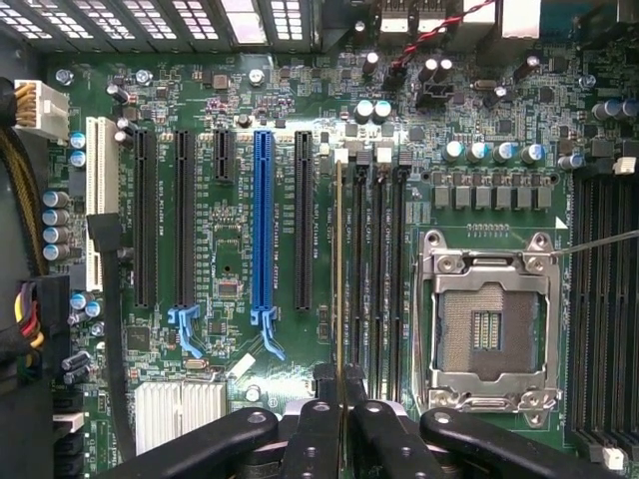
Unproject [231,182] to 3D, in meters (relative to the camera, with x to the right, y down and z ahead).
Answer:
(-0.045, -0.032, 0.202)

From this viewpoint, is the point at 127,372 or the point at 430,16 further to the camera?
the point at 127,372

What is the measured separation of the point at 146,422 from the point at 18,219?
122mm

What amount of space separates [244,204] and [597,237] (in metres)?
0.185

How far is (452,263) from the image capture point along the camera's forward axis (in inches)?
7.88

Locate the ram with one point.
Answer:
(339, 289)

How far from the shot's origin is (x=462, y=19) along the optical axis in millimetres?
175

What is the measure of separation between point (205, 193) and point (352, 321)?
10.2cm

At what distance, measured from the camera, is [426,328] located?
0.671 ft

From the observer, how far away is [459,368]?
0.666 feet

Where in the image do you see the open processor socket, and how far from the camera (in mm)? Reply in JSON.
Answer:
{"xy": [486, 329], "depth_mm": 203}

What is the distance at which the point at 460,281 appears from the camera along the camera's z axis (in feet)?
0.656

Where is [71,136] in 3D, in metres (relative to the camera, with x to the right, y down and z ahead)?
(-0.126, -0.055, 0.198)

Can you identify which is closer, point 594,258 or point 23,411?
point 23,411

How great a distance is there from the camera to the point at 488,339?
203 millimetres

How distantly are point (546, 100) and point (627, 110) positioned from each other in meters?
0.039

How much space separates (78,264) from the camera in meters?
0.206

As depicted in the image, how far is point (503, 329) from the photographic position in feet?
0.666
